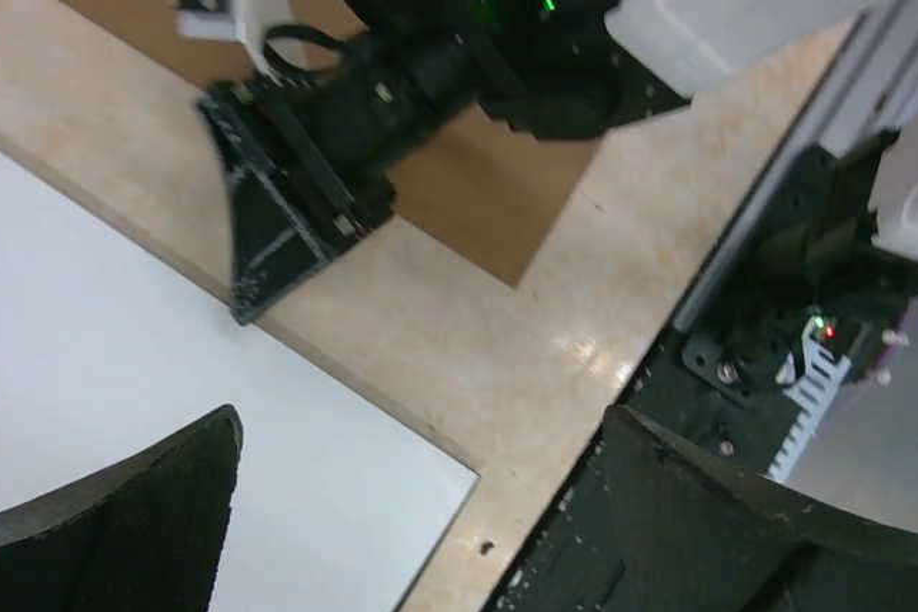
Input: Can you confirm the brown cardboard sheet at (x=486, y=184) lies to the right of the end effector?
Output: Yes.
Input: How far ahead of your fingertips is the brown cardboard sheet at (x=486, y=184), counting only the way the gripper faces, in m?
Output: 0.281
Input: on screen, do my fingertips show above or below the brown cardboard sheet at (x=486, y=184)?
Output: Below.
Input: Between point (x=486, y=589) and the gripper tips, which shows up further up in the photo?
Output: The gripper tips.
